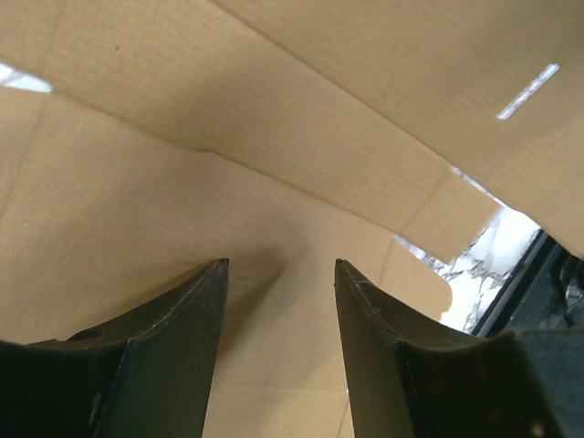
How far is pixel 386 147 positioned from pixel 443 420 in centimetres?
15.4

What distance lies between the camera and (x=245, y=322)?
0.534 feet

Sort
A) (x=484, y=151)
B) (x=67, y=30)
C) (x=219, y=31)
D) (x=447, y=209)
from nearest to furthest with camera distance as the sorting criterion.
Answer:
(x=67, y=30)
(x=219, y=31)
(x=484, y=151)
(x=447, y=209)

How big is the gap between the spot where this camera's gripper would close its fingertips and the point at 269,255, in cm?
1.9

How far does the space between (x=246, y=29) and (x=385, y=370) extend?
13.4cm

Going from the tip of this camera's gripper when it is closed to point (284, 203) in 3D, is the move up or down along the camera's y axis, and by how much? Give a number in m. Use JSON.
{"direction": "up", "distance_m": 0.028}

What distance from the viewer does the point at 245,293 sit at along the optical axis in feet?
0.532

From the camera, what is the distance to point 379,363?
71 millimetres

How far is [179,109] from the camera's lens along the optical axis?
139mm

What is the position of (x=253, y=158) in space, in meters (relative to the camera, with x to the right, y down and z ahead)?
(-0.018, -0.029, 0.159)

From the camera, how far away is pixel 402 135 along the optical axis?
7.34 inches

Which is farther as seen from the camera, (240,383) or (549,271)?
(549,271)

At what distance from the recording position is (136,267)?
136 millimetres

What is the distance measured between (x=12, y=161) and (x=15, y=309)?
0.159 feet

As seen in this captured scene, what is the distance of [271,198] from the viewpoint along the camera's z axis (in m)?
0.166

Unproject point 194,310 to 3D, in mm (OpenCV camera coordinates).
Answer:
(-29, 25, 102)

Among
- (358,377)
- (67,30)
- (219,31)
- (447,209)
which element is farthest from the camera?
(447,209)

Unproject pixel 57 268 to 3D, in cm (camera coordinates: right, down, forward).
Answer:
(-8.2, 1.6, 12.3)

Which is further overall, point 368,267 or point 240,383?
point 368,267

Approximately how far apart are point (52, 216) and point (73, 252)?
0.014 meters

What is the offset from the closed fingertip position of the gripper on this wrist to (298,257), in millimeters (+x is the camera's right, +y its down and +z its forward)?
(9, -2, 27)

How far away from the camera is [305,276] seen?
179mm

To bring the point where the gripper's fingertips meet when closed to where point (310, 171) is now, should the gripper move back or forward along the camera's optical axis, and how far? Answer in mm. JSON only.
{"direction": "forward", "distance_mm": 24}

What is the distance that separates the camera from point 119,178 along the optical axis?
131 millimetres

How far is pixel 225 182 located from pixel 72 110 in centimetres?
6.0

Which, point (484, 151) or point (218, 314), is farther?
point (484, 151)

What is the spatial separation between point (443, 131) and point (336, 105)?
0.065m
